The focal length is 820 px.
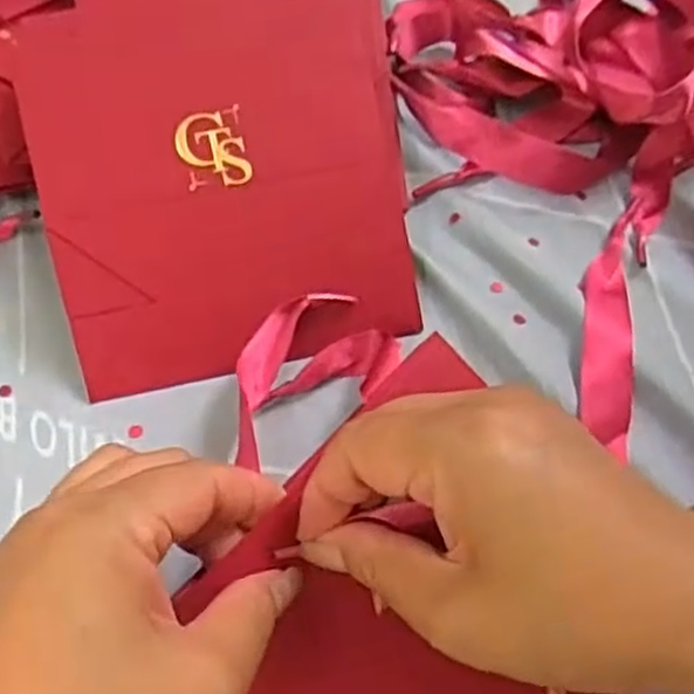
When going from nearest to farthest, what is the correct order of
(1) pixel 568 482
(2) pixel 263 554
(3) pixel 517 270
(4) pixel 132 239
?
(1) pixel 568 482 → (2) pixel 263 554 → (4) pixel 132 239 → (3) pixel 517 270

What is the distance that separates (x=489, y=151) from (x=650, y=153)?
0.261ft

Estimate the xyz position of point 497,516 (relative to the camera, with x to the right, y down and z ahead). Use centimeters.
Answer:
(3.8, 4.3, 20.3)

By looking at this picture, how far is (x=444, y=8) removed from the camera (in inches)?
16.36

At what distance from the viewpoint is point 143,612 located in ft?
0.650

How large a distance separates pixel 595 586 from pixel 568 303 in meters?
0.175

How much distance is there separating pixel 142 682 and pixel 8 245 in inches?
9.13

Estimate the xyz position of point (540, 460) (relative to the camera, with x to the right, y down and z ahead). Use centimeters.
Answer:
(4.9, 2.9, 20.5)

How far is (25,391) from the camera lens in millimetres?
331

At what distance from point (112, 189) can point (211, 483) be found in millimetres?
147

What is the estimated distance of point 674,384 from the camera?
1.119 feet

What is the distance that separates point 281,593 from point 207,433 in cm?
9.0

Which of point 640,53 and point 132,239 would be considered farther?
point 640,53

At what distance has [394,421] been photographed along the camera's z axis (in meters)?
0.228

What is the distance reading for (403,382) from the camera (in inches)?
11.58

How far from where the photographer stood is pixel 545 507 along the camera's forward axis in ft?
0.662

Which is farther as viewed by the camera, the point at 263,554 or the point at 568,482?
the point at 263,554

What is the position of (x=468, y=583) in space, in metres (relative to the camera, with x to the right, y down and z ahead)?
(0.032, 0.062, 0.210)

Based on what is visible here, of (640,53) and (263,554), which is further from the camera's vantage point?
(640,53)

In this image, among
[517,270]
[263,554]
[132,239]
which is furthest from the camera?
[517,270]

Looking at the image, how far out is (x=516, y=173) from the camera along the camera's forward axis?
386 mm

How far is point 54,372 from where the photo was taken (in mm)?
334

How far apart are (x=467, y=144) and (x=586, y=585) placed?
235mm
